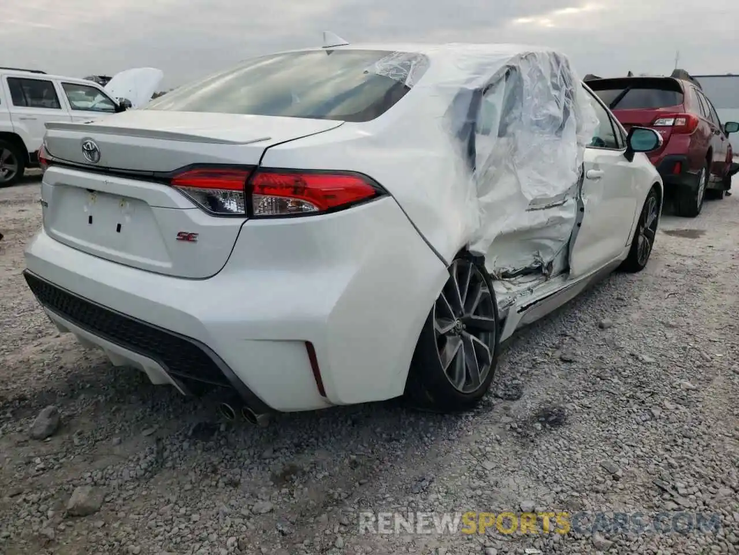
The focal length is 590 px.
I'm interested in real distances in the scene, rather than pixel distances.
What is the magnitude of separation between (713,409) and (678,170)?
4.89 metres

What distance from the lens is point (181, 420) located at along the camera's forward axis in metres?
2.51

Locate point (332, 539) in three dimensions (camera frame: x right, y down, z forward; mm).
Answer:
(-119, 833, 1892)

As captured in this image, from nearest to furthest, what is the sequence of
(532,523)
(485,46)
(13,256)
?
1. (532,523)
2. (485,46)
3. (13,256)

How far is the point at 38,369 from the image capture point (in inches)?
115

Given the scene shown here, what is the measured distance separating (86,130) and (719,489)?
8.58 ft

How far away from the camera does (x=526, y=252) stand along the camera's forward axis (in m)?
3.25

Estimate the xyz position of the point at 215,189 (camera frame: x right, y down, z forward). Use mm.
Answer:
(-466, -265, 1789)

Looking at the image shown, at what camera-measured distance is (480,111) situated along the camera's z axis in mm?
2529

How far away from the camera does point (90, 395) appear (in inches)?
106

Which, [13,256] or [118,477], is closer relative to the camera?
[118,477]

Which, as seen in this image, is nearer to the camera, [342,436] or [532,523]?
[532,523]

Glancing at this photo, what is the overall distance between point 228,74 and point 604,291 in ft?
9.98

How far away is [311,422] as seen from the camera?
2508 mm

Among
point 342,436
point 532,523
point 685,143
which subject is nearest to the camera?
point 532,523

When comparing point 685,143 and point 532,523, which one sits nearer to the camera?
point 532,523

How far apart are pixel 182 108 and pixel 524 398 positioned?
198 centimetres

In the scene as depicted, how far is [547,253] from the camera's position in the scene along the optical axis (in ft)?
10.9

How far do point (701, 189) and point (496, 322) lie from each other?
244 inches

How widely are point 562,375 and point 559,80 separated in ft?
5.26

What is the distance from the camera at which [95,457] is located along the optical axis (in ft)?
7.42

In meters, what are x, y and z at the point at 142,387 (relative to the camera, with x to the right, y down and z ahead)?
(-1.05, 0.51, 2.75)

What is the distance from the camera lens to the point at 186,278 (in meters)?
1.87
